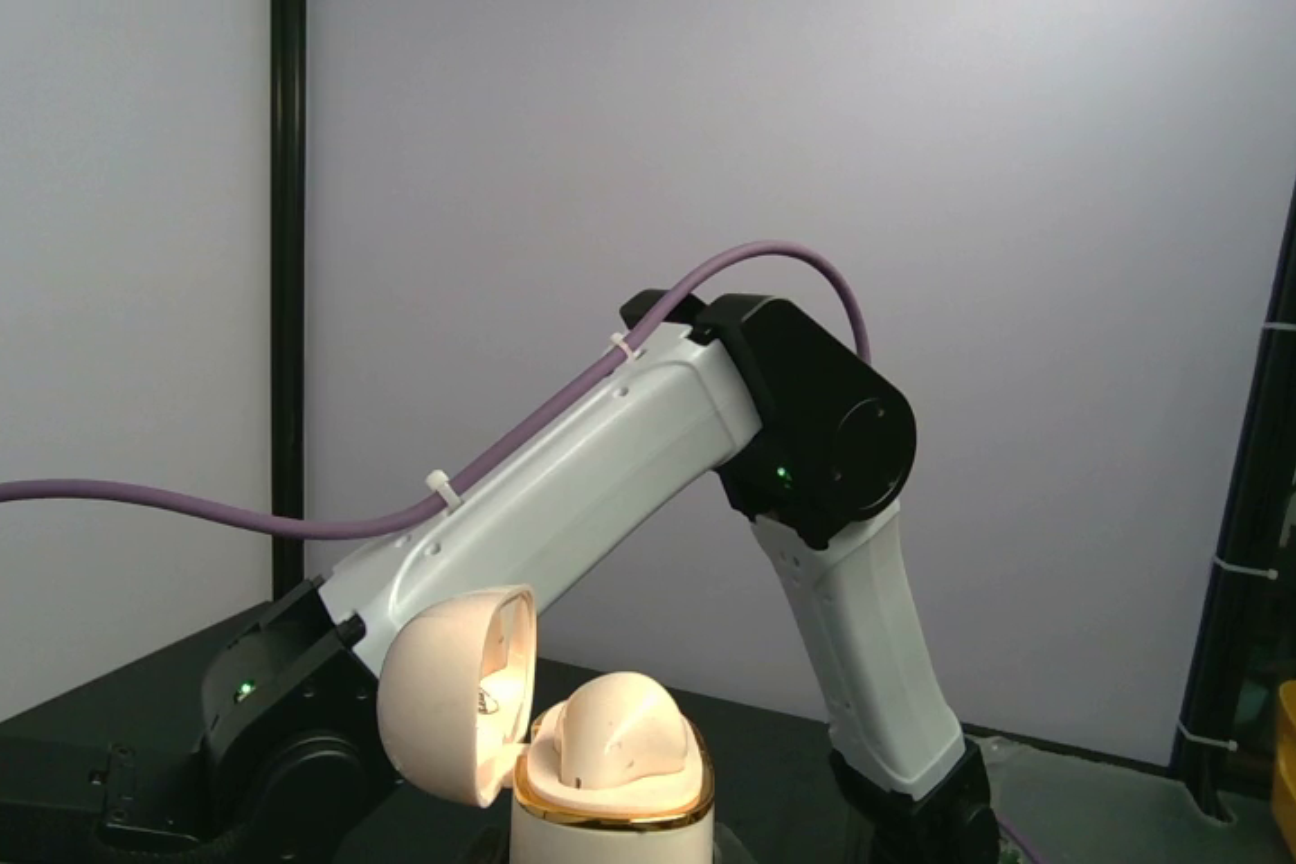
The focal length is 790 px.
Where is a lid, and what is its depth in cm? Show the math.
Position in the image: (458, 665)
Edge pixels: (444, 798), (464, 594)
Size in the image = sqrt((464 - 444)**2 + (798 - 594)**2) = 205 px
True size ~ 6.3 cm
Depth = focal length * true size / size in the image = 790 * 6.3 / 205 = 24.3 cm
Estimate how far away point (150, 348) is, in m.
0.798
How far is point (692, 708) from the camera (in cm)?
79.3
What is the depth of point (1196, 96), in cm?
64.2
